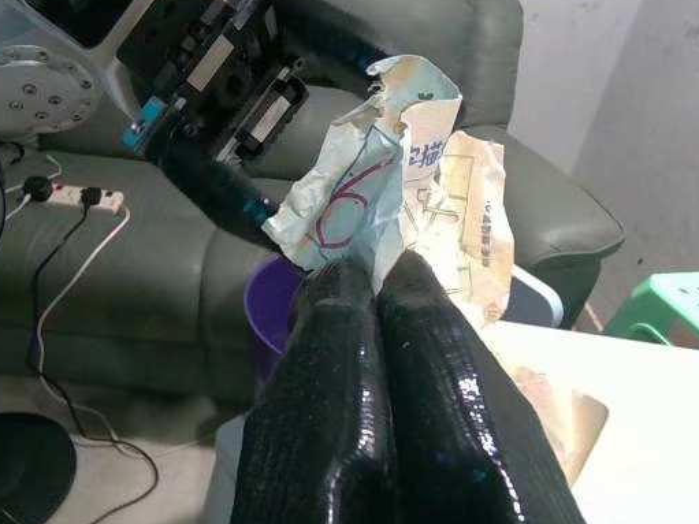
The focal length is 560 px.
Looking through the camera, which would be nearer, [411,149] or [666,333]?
[411,149]

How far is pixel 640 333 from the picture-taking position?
3.016 ft

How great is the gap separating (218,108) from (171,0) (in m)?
0.039

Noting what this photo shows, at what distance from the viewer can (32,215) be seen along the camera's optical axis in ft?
3.241

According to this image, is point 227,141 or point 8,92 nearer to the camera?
point 227,141

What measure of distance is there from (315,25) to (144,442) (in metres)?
1.114

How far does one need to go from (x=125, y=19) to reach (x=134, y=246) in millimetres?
856

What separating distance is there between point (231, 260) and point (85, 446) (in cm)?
49.5

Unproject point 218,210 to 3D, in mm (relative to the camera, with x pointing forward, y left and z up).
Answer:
(163, 39, 15)

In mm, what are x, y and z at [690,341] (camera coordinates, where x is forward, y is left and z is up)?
(879, -528, -123)

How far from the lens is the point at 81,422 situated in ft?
3.691

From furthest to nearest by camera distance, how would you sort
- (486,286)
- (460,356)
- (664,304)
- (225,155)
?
(664,304) → (225,155) → (486,286) → (460,356)

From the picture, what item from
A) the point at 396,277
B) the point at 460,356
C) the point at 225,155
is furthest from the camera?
the point at 225,155

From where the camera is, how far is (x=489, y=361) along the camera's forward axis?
0.066 metres

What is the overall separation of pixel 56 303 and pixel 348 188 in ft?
3.215

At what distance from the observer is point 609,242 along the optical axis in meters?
0.985

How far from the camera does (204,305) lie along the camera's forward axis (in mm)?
974

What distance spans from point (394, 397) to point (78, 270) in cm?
98.4

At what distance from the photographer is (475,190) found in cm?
13.9

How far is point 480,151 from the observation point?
139 millimetres

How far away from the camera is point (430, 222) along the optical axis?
123mm

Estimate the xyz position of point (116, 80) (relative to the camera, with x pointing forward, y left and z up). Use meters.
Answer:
(0.181, 0.078, 0.061)

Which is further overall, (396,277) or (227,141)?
(227,141)
